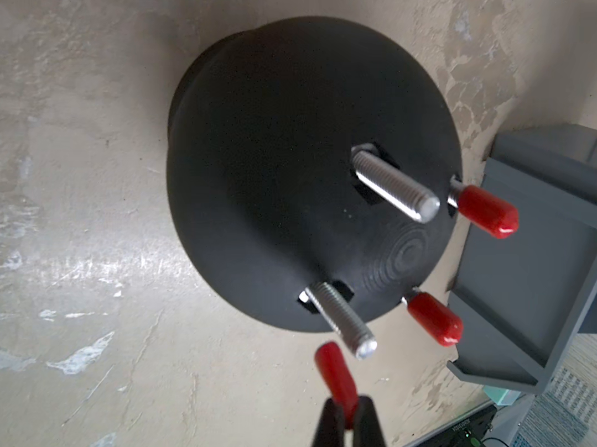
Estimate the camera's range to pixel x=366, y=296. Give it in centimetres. Roughly 11.7 centimetres.
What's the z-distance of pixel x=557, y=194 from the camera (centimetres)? 24.9 centimetres or so.
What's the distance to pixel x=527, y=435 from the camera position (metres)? That's 0.770 metres.
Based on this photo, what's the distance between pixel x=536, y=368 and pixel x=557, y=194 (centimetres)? Approximately 14.0 centimetres.
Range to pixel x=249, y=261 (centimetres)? Somewhere near 11.3 centimetres.
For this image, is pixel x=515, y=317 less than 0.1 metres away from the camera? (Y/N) N
